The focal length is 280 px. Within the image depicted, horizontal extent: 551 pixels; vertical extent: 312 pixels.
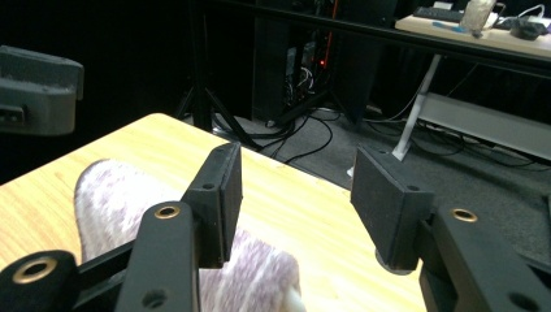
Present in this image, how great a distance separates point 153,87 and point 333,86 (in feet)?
3.945

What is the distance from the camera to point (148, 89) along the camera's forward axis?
134.3 centimetres

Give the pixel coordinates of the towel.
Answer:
[130, 195]

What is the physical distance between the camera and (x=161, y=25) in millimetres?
1289

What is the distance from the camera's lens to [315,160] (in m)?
1.570

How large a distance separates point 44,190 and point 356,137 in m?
1.612

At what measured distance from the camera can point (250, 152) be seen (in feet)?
1.743

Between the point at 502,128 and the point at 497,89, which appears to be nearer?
the point at 502,128

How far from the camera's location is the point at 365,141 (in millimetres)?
1755

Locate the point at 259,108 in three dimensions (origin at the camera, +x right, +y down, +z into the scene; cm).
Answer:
(-9.1, -27.3, 164.1)

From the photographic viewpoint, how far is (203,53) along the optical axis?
1.386 metres

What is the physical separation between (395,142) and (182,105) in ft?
4.204

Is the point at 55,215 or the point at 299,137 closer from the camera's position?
the point at 55,215

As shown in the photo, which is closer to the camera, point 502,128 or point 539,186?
point 502,128

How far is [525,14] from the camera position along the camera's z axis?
110.8cm

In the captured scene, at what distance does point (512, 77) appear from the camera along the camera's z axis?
4.869ft

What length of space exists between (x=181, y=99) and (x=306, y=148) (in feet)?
2.440

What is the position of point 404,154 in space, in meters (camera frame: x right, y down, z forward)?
(0.736, -0.009, 1.598)
